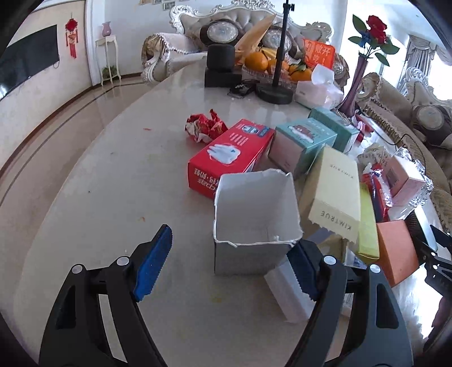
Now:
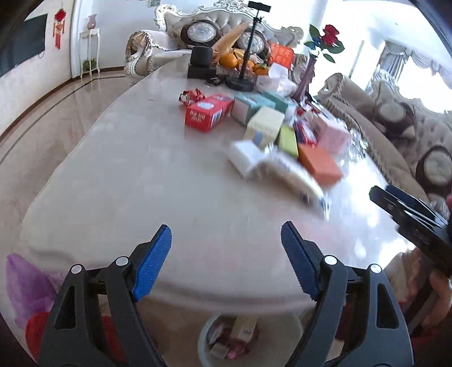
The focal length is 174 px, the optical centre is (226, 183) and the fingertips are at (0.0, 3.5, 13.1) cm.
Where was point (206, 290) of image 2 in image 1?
out of view
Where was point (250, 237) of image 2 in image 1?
out of view
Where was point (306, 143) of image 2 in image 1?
[384, 214]
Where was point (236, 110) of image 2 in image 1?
[278, 150]
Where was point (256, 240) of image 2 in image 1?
out of view
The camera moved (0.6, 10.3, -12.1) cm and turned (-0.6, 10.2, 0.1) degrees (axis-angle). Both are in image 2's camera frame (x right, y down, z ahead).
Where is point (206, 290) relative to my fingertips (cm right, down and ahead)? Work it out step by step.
In image 1: out of view, so can't triangulate
Estimated depth ≈ 12.3 cm
Right of the camera ≈ -1.6 cm
Down from the camera ≈ 8.8 cm
Offset = (right, down, depth) - fingertips = (-1.6, 8.8, 12.3) - (0.0, 3.5, 13.1) = (-1.6, 5.3, -0.8) cm
Is that point where the fingertips would close? no
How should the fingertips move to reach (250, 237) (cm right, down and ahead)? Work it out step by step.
In image 1: out of view, so can't triangulate
Estimated depth ≈ 16.6 cm
Right of the camera ≈ 2.4 cm
Down from the camera ≈ 5.4 cm
Offset = (right, down, depth) - fingertips = (2.4, 5.4, 16.6) - (0.0, 3.5, 13.1) = (2.4, 1.9, 3.5) cm
Is that point where the fingertips would close? no
